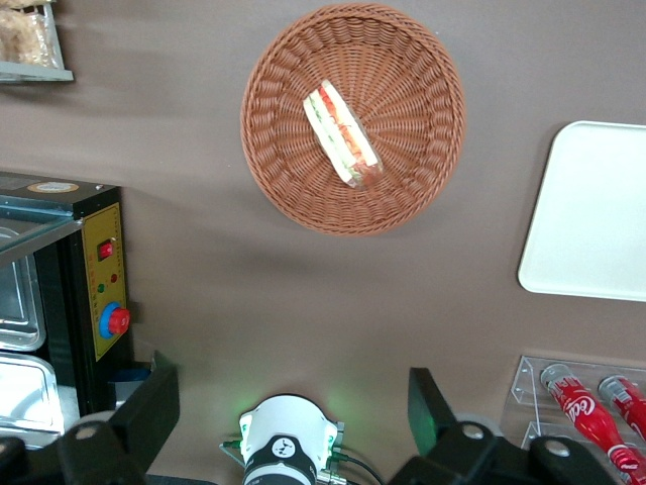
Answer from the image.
how far ahead along the gripper direction is the sandwich located at <343, 133>
Report lengths in inches.
Answer:
Approximately 13.5 in
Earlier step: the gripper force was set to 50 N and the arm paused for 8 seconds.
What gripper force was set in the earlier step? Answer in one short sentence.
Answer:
The gripper force was set to 50 N.
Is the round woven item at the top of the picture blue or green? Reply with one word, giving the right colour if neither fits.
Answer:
Brown
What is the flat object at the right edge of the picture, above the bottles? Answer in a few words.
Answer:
A white rectangular tray
need to line the fingers up with the sandwich located at <343, 133>, which way, left or right?
Answer:
Right
From the wrist camera's point of view, how high or low is the sandwich located at <343, 133> relative to the gripper's aim? Report lengths in inches.
Answer:
5.4 in up
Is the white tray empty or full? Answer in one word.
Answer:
Empty
